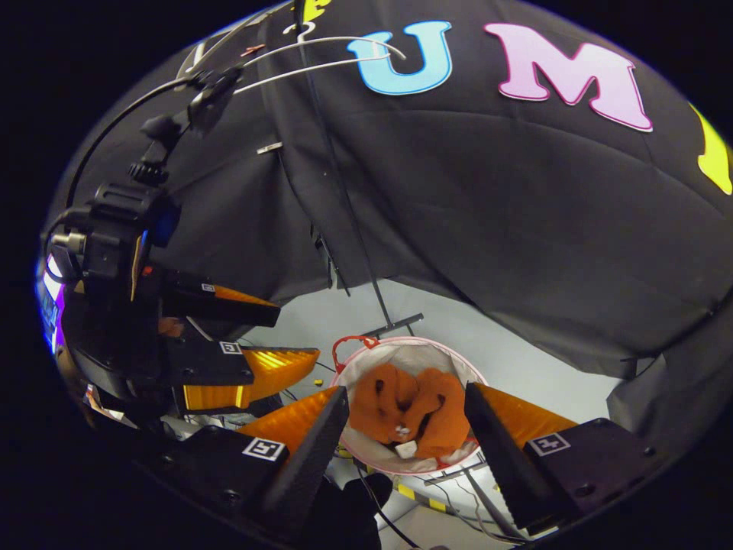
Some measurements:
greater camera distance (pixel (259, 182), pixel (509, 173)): pixel (259, 182)
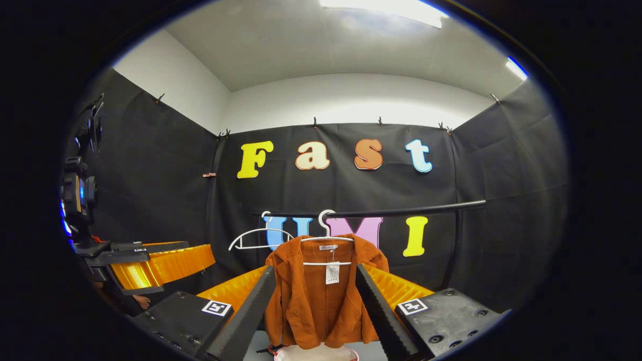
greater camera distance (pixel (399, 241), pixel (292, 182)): pixel (292, 182)
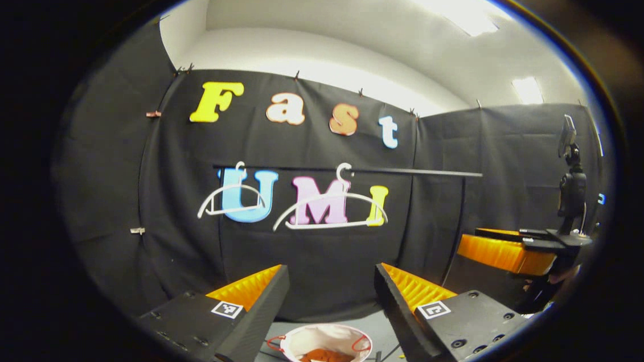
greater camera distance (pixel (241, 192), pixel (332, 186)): pixel (332, 186)
